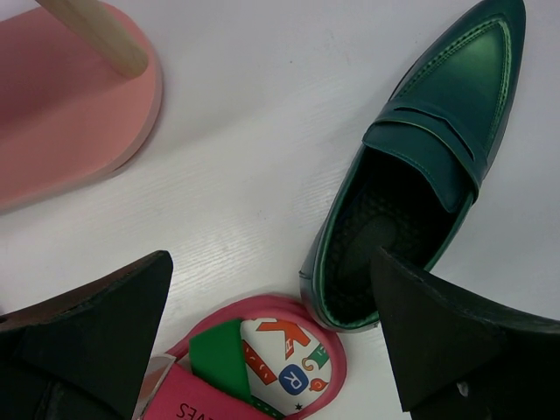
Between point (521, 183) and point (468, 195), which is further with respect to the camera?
point (521, 183)

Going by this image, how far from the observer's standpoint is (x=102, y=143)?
31.3 cm

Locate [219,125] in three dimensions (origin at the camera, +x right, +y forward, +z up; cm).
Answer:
(-6.0, 33.1, 8.3)

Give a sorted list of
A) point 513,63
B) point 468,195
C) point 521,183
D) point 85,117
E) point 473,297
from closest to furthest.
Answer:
point 473,297, point 468,195, point 513,63, point 521,183, point 85,117

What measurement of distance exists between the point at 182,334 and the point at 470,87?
31.5 cm

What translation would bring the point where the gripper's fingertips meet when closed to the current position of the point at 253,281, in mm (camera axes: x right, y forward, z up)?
(-21, 164, -43)

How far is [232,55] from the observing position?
0.337 meters

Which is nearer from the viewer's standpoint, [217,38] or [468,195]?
[468,195]

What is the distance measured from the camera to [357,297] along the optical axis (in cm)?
26.6

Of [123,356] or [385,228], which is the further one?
[385,228]

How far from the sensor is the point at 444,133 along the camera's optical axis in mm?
228

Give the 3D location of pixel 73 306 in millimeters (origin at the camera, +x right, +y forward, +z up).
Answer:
(-52, 86, -24)

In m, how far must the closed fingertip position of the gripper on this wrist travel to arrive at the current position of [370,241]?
0.140

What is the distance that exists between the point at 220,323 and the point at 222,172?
13.5 cm

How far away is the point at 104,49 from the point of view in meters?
0.271

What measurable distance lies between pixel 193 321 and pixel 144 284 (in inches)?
8.34

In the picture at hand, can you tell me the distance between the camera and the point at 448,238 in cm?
22.6

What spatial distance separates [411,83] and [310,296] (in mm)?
176

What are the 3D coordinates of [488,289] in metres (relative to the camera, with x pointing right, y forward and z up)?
(0.175, 0.289, -0.065)

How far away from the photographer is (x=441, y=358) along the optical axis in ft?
0.273

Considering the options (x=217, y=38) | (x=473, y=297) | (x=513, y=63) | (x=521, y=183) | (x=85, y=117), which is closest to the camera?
(x=473, y=297)

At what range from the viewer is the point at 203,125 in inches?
13.11

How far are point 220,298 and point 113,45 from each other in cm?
23.0

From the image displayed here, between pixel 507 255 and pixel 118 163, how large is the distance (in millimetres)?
354

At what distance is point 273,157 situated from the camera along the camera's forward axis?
32.2cm

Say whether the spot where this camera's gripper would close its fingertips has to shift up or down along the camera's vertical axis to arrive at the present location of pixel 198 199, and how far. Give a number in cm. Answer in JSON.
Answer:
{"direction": "up", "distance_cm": 3.1}

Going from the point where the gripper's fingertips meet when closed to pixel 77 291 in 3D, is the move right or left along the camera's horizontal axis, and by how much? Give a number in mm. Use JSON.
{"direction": "left", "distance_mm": 53}
